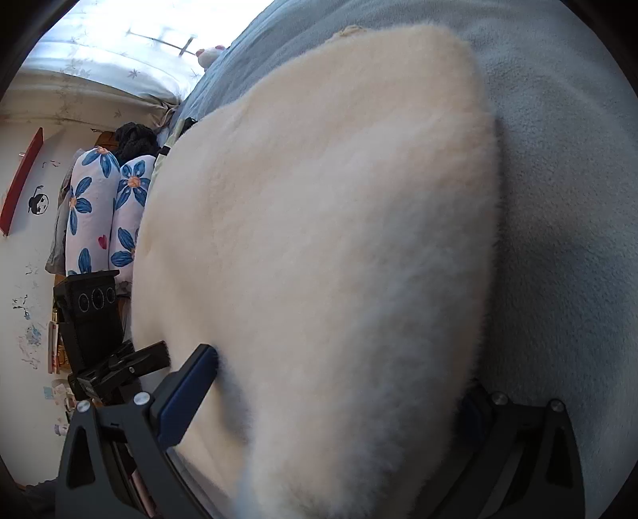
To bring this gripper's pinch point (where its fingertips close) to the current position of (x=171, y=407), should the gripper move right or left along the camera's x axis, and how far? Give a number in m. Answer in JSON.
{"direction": "left", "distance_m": 0.053}

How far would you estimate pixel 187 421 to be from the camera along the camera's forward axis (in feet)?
0.24

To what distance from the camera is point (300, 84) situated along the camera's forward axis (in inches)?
3.53

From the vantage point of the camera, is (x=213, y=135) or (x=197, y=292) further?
(x=213, y=135)

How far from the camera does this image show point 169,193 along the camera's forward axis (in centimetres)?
15.6

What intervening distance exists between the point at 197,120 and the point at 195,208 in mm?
519

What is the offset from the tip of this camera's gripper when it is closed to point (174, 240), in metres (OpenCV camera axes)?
(-0.095, -0.058, 0.006)

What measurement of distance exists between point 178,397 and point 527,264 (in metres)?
0.14

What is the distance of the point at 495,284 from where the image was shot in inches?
2.84

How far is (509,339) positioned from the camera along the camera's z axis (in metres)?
0.07

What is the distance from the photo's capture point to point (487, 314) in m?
0.07

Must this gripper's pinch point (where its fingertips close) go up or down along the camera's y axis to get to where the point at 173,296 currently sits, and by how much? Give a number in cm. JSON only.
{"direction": "up", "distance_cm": 2.3}

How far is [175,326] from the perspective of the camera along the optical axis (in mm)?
127

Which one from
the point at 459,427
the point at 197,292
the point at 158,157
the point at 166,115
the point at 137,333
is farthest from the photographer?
the point at 166,115

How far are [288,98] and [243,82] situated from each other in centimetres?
33.3

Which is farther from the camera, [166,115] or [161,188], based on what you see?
[166,115]

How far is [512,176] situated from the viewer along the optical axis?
68 mm

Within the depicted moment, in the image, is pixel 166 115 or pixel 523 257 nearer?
pixel 523 257

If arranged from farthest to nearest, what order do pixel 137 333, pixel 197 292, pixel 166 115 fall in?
pixel 166 115 → pixel 137 333 → pixel 197 292

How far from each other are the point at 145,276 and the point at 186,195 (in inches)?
3.28

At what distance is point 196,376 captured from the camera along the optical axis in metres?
0.09

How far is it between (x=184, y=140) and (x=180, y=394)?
232 millimetres

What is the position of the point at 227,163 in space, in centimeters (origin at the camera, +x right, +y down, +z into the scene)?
(-4.9, -5.8, 11.2)

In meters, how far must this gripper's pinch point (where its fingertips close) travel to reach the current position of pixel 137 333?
0.17

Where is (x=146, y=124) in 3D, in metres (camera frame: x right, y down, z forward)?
(-1.023, -0.882, 0.958)

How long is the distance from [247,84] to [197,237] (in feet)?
1.08

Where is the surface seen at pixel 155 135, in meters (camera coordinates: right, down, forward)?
(-0.878, -0.742, 0.924)
